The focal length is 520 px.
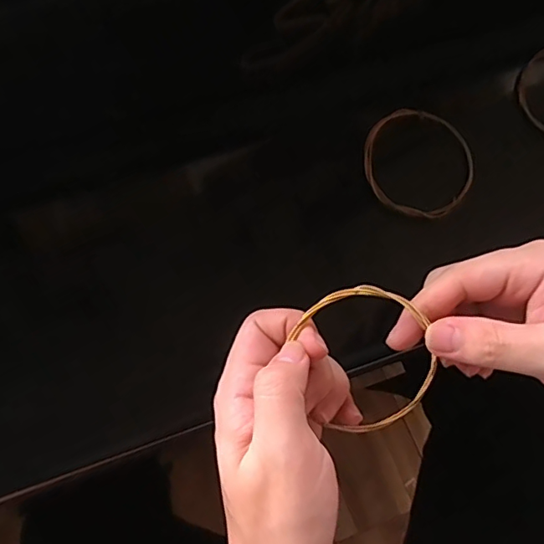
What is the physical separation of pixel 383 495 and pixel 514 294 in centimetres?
86.1

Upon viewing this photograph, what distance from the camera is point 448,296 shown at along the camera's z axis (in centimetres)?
23.6

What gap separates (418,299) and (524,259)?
1.94 inches

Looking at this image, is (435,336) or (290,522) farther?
(435,336)

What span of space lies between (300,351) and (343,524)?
857mm

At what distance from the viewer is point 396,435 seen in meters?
1.017

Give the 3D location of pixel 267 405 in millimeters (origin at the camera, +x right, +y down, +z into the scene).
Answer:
(-2, 54, 208)

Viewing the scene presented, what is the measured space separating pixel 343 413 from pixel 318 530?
0.227ft

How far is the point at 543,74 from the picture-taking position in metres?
0.353

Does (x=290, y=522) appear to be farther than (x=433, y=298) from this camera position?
No

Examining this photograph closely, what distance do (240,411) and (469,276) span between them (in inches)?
4.65

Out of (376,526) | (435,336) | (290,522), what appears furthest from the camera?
(376,526)

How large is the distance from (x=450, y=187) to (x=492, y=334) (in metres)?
0.173

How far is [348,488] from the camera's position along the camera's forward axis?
0.986 metres

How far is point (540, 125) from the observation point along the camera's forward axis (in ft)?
1.150

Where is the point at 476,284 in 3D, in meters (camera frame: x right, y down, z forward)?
(0.092, 0.006, 0.233)

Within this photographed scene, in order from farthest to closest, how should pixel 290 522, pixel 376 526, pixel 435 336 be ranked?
pixel 376 526
pixel 435 336
pixel 290 522

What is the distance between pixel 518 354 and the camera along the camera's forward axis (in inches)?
8.55

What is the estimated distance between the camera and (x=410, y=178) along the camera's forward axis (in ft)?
1.249

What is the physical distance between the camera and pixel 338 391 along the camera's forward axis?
9.92 inches

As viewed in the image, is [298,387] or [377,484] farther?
[377,484]

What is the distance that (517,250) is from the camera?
23.7 cm

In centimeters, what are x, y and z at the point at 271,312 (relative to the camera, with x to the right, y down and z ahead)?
(0.0, 1.9, 24.5)
